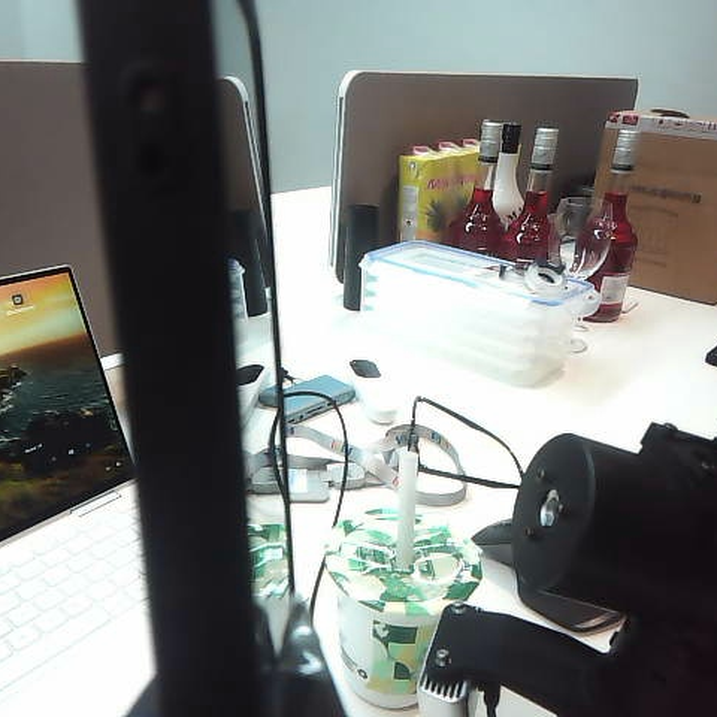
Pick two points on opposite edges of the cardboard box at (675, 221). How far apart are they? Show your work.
True size ≈ 28.9 cm
Edges: (661, 291), (697, 119)
Size in pixels = √((697 − 661)² + (291 − 119)²) = 176 px
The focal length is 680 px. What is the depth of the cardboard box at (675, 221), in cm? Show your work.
Distance from the camera = focal length × true size / size in pixels = 680 × 28.9 / 176 = 111.7 cm
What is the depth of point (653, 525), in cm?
22.8
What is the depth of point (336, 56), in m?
2.564
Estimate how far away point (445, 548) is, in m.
0.406
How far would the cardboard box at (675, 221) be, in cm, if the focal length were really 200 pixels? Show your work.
Distance from the camera = focal length × true size / size in pixels = 200 × 28.9 / 176 = 32.8 cm
